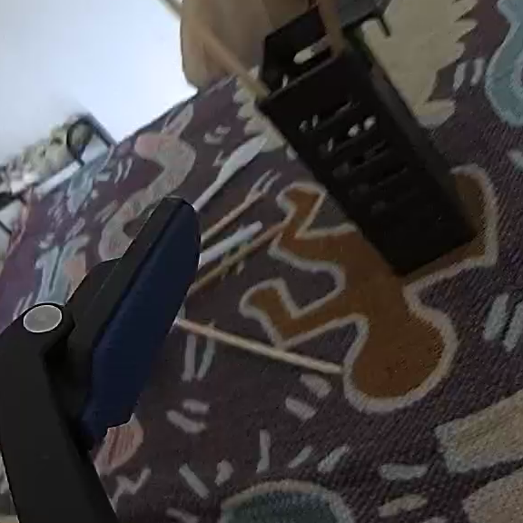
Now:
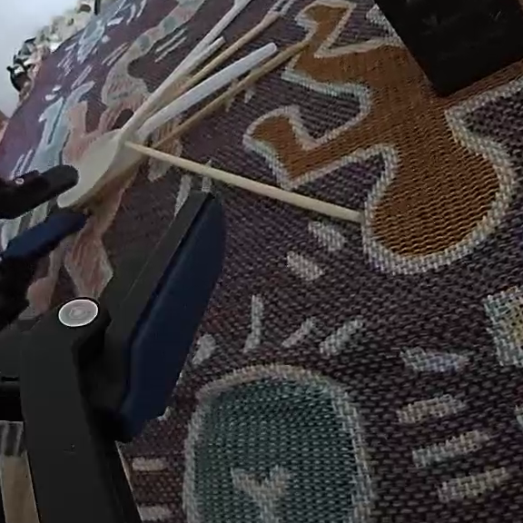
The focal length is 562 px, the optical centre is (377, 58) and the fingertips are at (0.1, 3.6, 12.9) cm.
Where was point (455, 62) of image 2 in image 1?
[408, 248]
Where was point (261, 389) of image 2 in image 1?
[274, 498]
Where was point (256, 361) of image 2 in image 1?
[268, 479]
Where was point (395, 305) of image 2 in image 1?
[372, 435]
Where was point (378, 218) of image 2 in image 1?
[355, 371]
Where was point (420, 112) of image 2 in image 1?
[383, 288]
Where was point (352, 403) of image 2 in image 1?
[345, 504]
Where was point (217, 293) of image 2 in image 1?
[229, 429]
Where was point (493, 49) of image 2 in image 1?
[438, 240]
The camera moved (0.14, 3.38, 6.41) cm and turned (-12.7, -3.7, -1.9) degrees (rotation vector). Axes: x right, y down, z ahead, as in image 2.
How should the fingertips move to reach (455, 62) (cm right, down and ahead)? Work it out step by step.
Match in image 1: (408, 248)
Lens distortion: too large to triangulate
Depth ≈ 21.1 cm
Right of the camera = (x − centre x) × depth ÷ focal length = (455 − 377) × 21.1 ÷ 562 = 2.9 cm
Down from the camera = (y − centre y) × depth ÷ focal length = (62 − 58) × 21.1 ÷ 562 = 0.2 cm
Offset = (right, down, depth) − fingertips = (2.9, 0.2, 21.1) − (0.1, 3.6, 12.9) = (2.8, -3.4, 8.2) cm
If I closed now, would that point be between the fingertips? no
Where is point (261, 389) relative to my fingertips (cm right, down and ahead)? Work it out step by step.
Match in image 1: (274, 498)
Lens distortion: too large to triangulate
Depth ≈ 16.1 cm
Right of the camera ≈ -3.9 cm
Down from the camera ≈ 11.0 cm
Offset = (right, down, depth) − fingertips = (-3.9, 11.0, 16.1) − (0.1, 3.6, 12.9) = (-4.0, 7.4, 3.2) cm
If I closed now, would that point be between the fingertips? no
